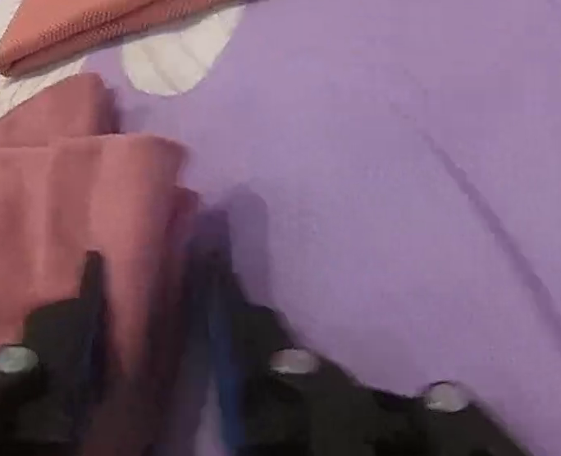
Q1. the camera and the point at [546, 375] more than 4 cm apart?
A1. Yes.

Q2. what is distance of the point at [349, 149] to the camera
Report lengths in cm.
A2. 11.8 cm.

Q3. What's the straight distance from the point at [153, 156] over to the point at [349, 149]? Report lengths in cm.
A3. 4.7 cm.

